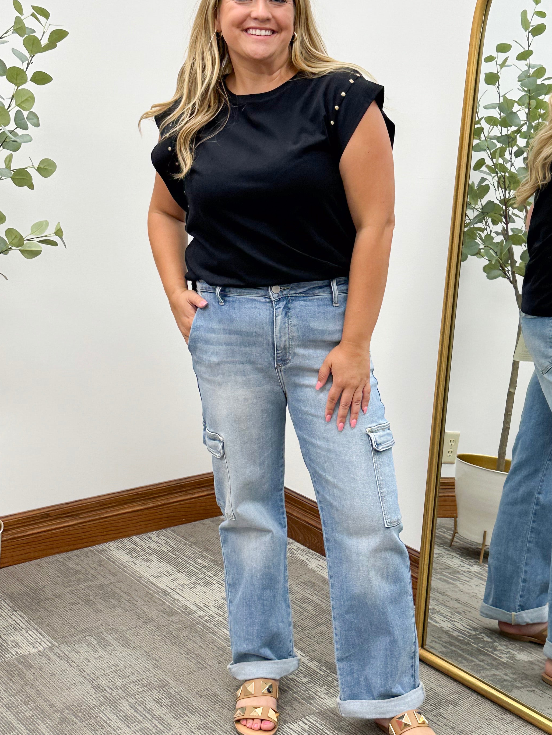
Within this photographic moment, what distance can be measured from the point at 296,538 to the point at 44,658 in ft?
2.84

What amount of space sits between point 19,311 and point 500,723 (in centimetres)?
149

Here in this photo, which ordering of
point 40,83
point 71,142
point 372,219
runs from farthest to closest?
1. point 71,142
2. point 40,83
3. point 372,219

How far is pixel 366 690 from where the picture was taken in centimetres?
183

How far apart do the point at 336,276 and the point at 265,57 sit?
0.41 m

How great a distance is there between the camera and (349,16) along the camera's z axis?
2362mm

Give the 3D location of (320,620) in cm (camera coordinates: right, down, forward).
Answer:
(10, 59, 231)

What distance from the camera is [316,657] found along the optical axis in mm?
2155

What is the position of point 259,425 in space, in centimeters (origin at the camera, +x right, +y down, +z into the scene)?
(-3, 11, 180)

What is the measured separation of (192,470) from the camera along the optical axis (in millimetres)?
2951

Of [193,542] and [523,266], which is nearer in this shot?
[523,266]

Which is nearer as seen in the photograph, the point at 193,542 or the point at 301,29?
the point at 301,29

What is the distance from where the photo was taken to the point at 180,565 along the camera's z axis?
2.62 meters

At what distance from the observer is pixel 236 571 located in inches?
75.8

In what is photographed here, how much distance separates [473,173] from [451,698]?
3.46 ft

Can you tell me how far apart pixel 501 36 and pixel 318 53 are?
38 centimetres

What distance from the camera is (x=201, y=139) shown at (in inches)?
69.1

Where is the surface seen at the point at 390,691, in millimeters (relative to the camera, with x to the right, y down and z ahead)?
(207, 586, 1814)

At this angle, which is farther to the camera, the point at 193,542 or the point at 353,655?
the point at 193,542

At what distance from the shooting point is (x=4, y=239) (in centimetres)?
219

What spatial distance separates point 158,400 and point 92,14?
3.55 feet

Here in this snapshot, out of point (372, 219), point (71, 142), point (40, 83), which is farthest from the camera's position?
point (71, 142)

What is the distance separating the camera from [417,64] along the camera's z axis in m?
2.20
